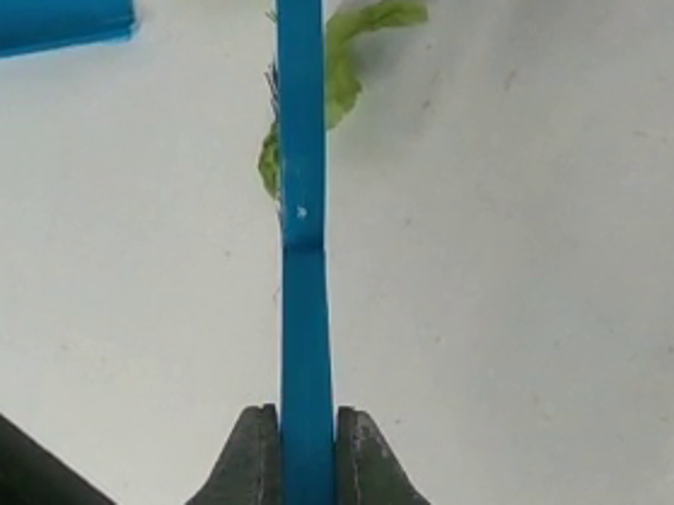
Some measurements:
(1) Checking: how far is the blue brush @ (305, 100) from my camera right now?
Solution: 6.3 inches.
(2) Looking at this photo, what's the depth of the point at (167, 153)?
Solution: 14.2 inches.
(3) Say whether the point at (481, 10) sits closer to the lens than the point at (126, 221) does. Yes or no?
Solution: Yes.
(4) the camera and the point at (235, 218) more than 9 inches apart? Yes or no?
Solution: Yes.
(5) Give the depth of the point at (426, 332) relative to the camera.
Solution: 13.1 inches.
